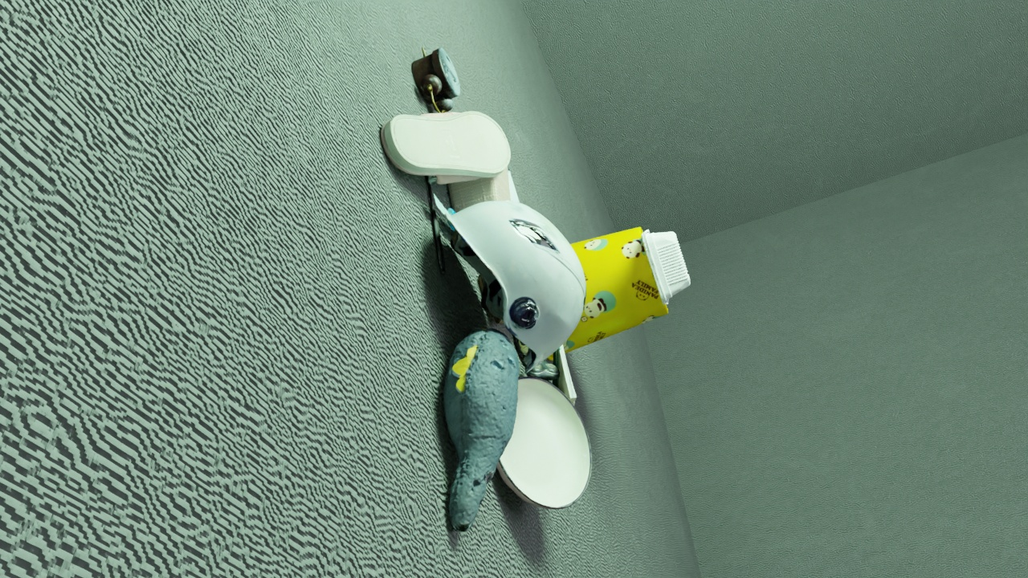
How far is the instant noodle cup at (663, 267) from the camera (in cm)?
139.0
